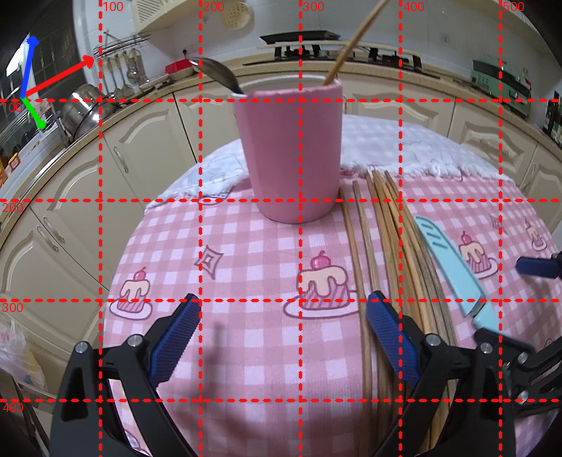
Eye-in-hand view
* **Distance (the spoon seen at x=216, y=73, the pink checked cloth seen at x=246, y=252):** 0.140 m
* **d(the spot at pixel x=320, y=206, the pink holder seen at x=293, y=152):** 0.057 m
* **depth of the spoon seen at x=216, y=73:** 0.117 m
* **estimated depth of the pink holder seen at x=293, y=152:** 0.133 m
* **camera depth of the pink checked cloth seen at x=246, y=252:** 0.168 m
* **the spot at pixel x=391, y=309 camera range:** 0.091 m
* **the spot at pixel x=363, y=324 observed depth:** 0.120 m
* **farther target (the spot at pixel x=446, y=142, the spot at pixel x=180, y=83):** The spot at pixel x=180, y=83
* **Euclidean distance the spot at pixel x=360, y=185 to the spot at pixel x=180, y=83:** 1.048 m
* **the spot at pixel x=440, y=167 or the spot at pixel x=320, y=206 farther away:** The spot at pixel x=440, y=167
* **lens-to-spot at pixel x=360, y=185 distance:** 0.210 m
